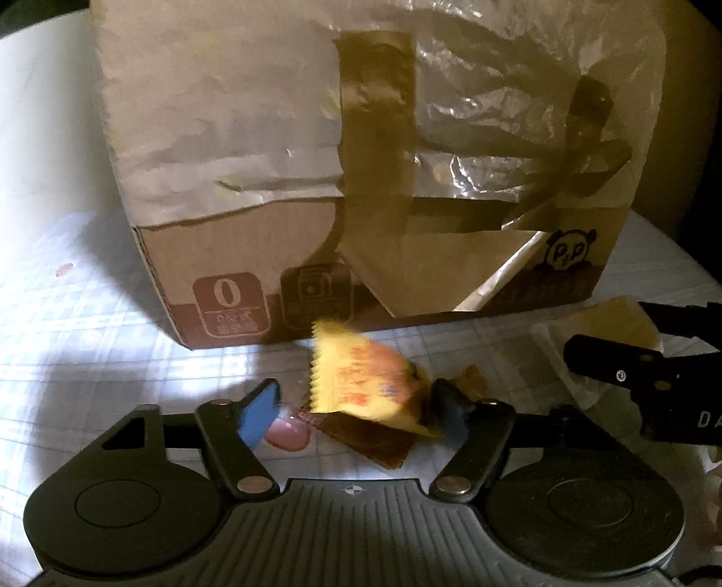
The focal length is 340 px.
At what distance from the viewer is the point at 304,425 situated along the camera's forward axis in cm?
16.3

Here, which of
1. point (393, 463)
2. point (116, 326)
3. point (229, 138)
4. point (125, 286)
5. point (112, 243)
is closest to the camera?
point (229, 138)

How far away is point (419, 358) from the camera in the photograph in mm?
193

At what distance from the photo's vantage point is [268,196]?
13.7cm

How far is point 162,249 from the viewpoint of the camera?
0.473ft

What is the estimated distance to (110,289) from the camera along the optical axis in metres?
0.238

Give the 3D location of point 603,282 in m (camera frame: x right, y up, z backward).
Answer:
(0.230, 0.019, -0.254)

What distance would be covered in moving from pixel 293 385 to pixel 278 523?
13.3cm

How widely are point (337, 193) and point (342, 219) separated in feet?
0.045

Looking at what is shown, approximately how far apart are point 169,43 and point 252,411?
0.140 meters

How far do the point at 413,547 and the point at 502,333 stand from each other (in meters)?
0.186

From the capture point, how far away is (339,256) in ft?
0.543

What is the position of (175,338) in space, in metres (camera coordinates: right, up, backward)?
(-0.123, -0.024, -0.203)

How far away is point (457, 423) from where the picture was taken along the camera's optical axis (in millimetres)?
99

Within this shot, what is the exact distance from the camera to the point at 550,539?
1.55 inches

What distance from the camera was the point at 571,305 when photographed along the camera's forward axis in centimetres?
22.7

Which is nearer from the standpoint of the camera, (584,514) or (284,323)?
(584,514)

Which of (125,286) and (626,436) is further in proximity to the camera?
(125,286)

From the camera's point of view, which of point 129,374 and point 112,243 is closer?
point 129,374

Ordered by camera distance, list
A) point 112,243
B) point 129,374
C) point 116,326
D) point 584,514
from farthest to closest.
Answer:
point 112,243 > point 116,326 > point 129,374 > point 584,514

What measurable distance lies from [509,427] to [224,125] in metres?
0.144

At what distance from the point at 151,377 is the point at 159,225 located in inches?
3.82

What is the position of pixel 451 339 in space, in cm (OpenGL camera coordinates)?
(5.8, -2.3, -20.4)
